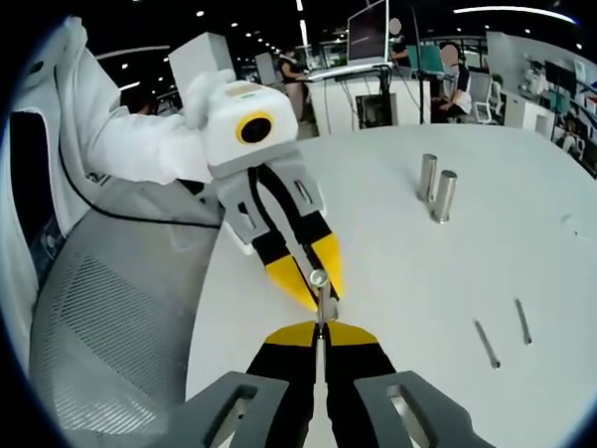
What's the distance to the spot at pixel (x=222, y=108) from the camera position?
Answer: 0.114 m
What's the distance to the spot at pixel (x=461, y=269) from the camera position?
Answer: 0.166 m
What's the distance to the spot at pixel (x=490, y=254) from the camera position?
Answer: 0.162 m
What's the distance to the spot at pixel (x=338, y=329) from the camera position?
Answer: 0.097 m
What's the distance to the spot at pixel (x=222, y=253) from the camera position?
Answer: 0.273 m
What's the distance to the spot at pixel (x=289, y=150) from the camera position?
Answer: 0.171 m
